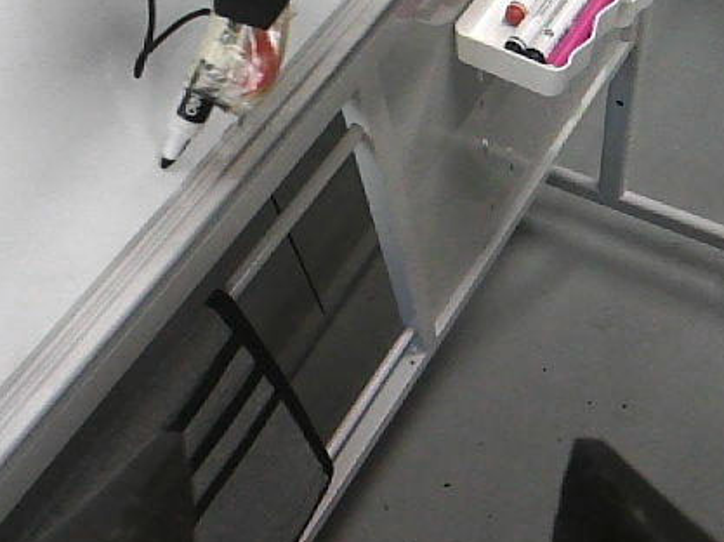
* **farther object (the surface at (x=563, y=247) | the surface at (x=101, y=75)):** the surface at (x=563, y=247)
* **farther one between the surface at (x=702, y=44) and the surface at (x=374, y=471):** the surface at (x=702, y=44)
* **Euclidean distance the surface at (x=195, y=162) to the surface at (x=702, y=44):** 129 cm
* **the surface at (x=572, y=221) to the surface at (x=563, y=247) dist:** 5 cm
